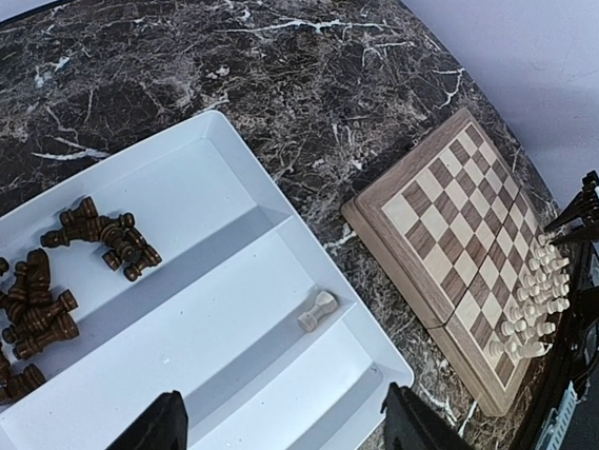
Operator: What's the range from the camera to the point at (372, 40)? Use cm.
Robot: 46.4 centimetres
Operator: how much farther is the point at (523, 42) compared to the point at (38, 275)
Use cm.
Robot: 32.9 centimetres
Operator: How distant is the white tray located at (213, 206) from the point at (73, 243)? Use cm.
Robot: 11.1 centimetres
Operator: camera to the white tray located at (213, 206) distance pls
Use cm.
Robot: 27.5 centimetres
